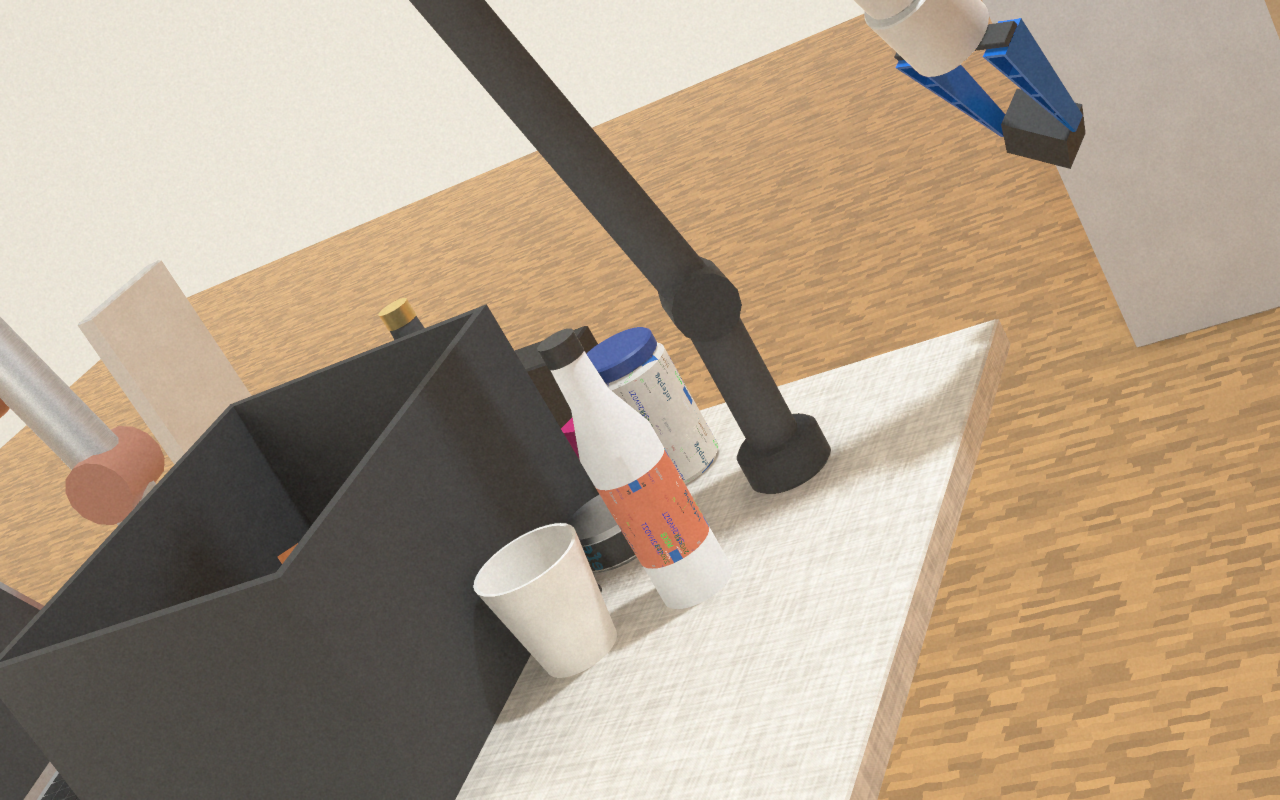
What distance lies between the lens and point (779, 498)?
1.418 meters

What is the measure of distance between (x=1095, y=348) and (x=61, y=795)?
194.8cm

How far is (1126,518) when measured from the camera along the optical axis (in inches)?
97.41

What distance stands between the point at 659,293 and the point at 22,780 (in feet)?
2.501

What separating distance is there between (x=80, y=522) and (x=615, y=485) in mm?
4251

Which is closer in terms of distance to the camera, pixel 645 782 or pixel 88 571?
pixel 645 782

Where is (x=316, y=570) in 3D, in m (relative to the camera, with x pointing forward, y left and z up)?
(1.202, 0.223, -0.118)

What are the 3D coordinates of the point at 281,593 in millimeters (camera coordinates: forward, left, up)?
(1176, 242, -131)

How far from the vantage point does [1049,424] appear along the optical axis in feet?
9.243

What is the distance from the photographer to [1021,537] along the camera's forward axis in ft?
8.423

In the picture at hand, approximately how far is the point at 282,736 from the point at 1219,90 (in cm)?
191.3

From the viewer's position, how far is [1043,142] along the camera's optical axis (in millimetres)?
1382

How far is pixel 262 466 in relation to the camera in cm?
163.2

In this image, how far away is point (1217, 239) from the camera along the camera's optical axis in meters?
2.746

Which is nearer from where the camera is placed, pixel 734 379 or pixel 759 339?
pixel 734 379

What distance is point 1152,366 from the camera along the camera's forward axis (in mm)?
2814

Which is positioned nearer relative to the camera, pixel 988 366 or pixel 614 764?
pixel 614 764
